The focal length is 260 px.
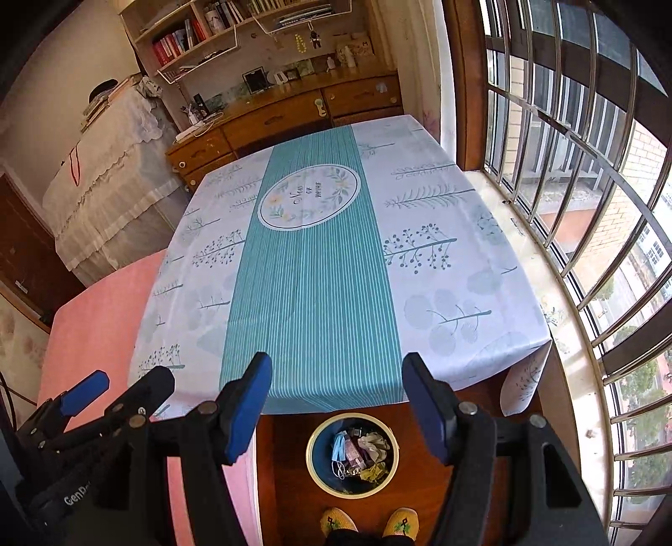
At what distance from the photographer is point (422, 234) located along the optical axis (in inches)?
13.58

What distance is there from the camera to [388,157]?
476mm

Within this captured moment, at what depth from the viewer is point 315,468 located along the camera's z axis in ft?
1.84

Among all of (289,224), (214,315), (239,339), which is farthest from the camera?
(289,224)

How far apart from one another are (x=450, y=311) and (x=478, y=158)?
948 mm

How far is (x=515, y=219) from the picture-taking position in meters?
0.73

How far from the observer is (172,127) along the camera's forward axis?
105.6 centimetres

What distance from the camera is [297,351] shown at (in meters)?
0.30

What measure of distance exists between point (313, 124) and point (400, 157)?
0.75 m

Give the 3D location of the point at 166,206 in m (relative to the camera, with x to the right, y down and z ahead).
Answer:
(-0.933, -0.457, 1.133)

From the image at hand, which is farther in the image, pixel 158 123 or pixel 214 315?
pixel 158 123

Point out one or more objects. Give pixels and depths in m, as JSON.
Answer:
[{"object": "blue face mask", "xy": [338, 450], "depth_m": 0.654}]

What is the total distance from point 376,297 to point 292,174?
0.37 metres

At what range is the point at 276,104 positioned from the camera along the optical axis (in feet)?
2.91

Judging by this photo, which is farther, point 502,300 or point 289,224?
point 289,224

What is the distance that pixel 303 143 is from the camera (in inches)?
24.12

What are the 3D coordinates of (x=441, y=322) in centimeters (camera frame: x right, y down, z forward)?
(11.9, 3.8, 27.2)

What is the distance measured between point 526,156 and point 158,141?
1691 millimetres
